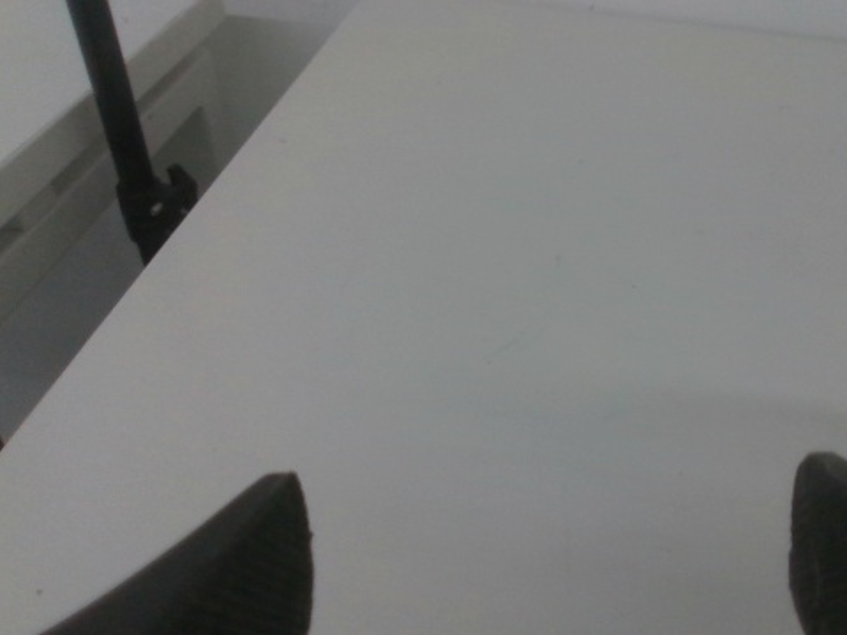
Query: how far in front of the tool tip is the black stand pole @ column 120, row 134, along the approach
Answer in mm. No need to be exact.
Result: 341
Query: Looking at the image, is the black stand pole @ column 120, row 134 situated on the gripper's left or right?
Result: left
Query: What is the vertical displacement of the black stand pole @ column 120, row 134 from the gripper axis in the end effector's frame in mm? No need to be exact.
Result: up by 9
